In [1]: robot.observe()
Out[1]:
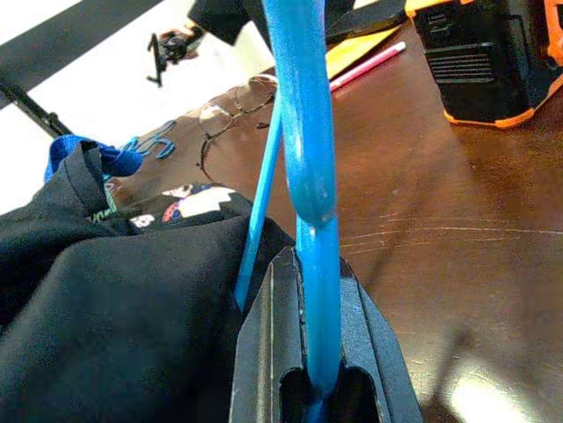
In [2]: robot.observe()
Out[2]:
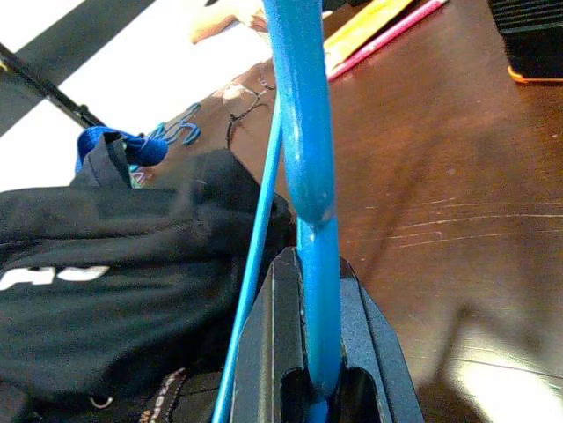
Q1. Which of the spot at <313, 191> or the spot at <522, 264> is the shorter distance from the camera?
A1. the spot at <313, 191>

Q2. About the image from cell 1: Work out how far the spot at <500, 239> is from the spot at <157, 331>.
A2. 171 mm

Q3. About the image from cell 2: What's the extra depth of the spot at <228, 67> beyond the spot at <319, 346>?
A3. 992 mm

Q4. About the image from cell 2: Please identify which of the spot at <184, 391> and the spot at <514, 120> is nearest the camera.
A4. the spot at <184, 391>

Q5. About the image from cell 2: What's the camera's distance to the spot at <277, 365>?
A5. 63 mm

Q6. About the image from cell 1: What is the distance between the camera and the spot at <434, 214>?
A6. 218 mm

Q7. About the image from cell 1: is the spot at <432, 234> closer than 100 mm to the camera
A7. no

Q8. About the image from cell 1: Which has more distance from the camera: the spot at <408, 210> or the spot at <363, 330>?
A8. the spot at <408, 210>

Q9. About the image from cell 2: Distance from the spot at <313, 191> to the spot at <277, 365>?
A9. 32 mm

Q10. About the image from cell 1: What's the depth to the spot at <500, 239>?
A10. 183 mm

